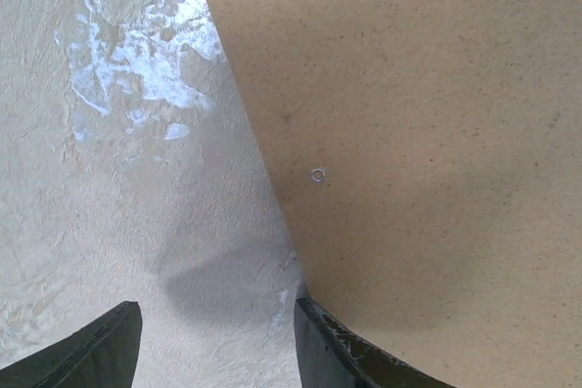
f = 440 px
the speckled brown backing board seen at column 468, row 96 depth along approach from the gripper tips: 1.4 centimetres.
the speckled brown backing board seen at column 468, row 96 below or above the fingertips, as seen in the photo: Above.
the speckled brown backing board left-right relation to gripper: Right.
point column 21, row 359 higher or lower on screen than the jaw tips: Lower.
